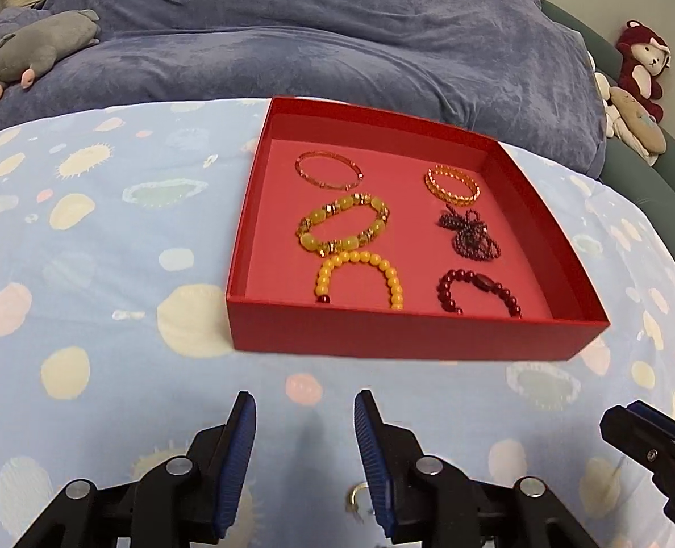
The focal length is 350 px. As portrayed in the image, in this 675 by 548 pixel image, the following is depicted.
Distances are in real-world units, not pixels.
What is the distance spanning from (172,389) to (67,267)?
0.417 ft

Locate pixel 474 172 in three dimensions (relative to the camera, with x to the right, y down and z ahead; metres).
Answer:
(0.156, -0.117, 0.366)

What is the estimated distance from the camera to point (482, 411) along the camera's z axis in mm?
182

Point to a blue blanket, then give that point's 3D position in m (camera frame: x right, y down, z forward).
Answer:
(303, 31), at (-0.085, -0.761, 0.896)

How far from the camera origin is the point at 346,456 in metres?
0.15

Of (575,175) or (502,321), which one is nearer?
(502,321)

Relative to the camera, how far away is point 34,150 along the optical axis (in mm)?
288

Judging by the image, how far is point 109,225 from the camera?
0.735 feet

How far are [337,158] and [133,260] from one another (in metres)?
0.21

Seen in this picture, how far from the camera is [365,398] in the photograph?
0.11 metres

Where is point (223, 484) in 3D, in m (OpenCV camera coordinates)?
(-0.027, 0.051, 0.070)

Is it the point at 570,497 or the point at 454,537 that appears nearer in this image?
the point at 454,537

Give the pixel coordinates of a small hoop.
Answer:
[352, 496]

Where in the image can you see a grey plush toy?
(41, 51)

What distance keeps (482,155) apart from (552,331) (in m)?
0.24

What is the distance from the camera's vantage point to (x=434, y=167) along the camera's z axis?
0.34 m

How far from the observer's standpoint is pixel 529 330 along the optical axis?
0.18 metres

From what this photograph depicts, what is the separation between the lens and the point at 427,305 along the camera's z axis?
0.741ft

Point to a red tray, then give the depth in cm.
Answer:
[405,331], 16.9 cm

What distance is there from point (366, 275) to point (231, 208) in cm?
11.4

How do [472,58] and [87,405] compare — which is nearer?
[87,405]
